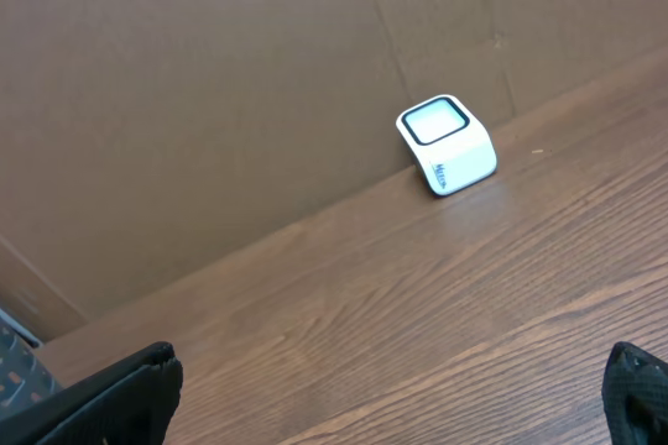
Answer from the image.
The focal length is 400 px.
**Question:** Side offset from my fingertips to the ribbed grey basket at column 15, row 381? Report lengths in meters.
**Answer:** left: 0.257 m

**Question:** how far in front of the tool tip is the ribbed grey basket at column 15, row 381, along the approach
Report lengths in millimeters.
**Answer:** 135 mm

